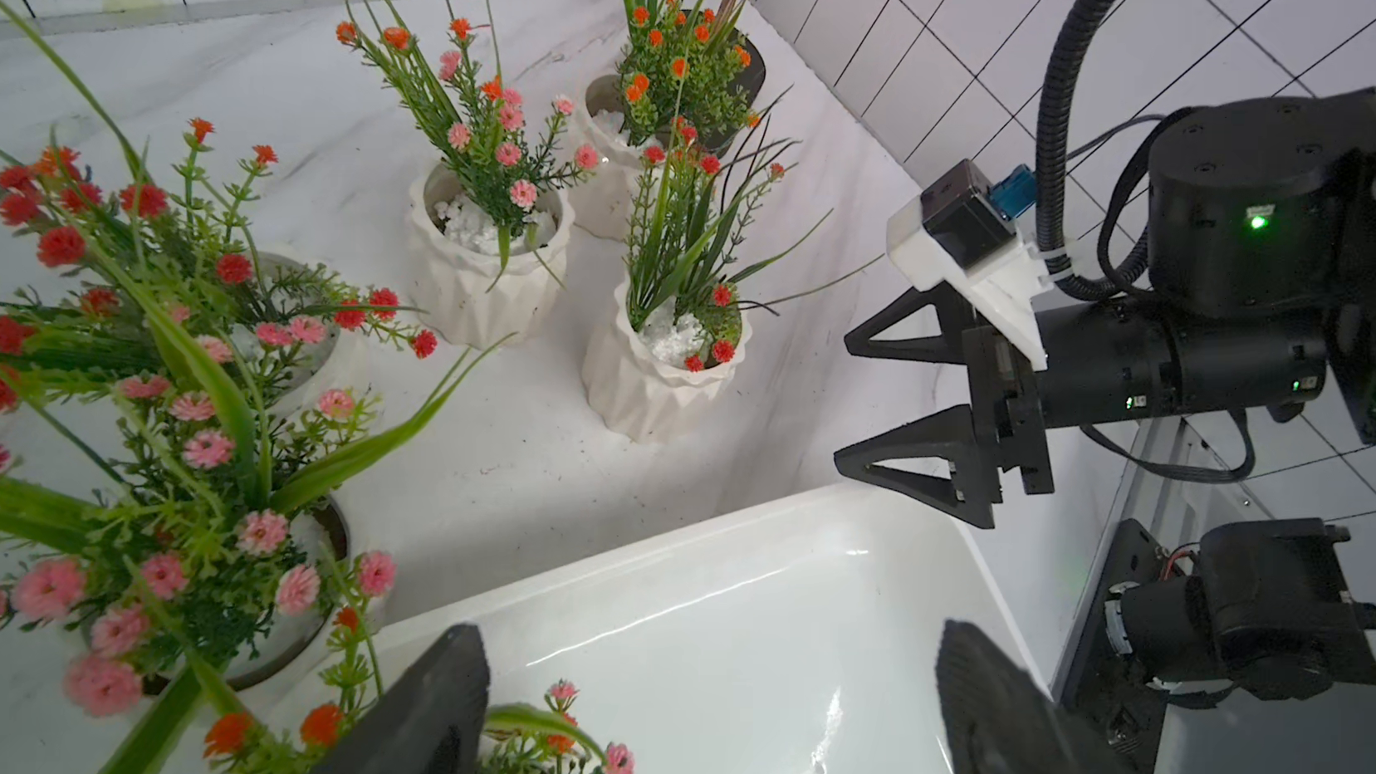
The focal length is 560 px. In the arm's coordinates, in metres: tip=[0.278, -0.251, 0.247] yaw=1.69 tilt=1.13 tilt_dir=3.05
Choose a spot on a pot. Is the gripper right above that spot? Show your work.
Pot: pixel (477, 306)
Spot straight below the gripper: (510, 714)
Offset right in the picture ≈ -0.058 m
Offset up in the picture ≈ 0.175 m
Picture right, in the arm's axes = (cos(yaw), sin(yaw)) = (cos(1.69), sin(1.69)) = (-0.119, 0.993)
Picture up, in the arm's axes = (-sin(yaw), cos(yaw)) = (-0.993, -0.119)
Move = offset right × picture right + offset up × picture up = -0.058 × (-0.119, 0.993) + 0.175 × (-0.993, -0.119) = (-0.167, -0.078) m
New position = tip + move = (0.278, -0.251) + (-0.167, -0.078) = (0.111, -0.329) m
Distance to move = √((-0.167)² + (-0.078)²) = 0.184 m
Lined up (within 0.02 m)? 0.184 ≥ 0.02, so no
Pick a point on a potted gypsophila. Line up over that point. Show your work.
Potted gypsophila: pixel (692, 203)
Spot straight below the gripper: (510, 714)
Offset right in the picture ≈ 0.036 m
Offset up in the picture ≈ 0.207 m
Picture right, in the arm's axes = (cos(yaw), sin(yaw)) = (cos(1.69), sin(1.69)) = (-0.119, 0.993)
Picture up, in the arm's axes = (-sin(yaw), cos(yaw)) = (-0.993, -0.119)
Move = offset right × picture right + offset up × picture up = 0.036 × (-0.119, 0.993) + 0.207 × (-0.993, -0.119) = (-0.210, 0.011) m
New position = tip + move = (0.278, -0.251) + (-0.210, 0.011) = (0.068, -0.240) m
Distance to move = √((-0.210)² + 0.011²) = 0.210 m
Lined up to begin with (within 0.02 m)? 0.210 ≥ 0.02, so no
